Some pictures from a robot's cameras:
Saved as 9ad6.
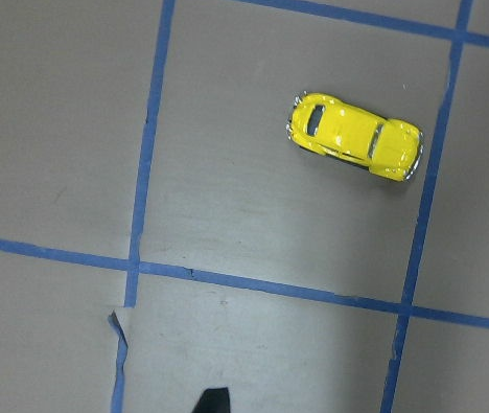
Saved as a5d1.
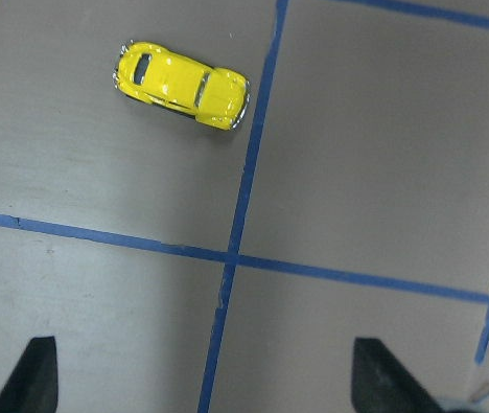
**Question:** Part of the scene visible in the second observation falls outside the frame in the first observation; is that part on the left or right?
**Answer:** Right

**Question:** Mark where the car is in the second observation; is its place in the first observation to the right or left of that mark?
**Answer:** Right

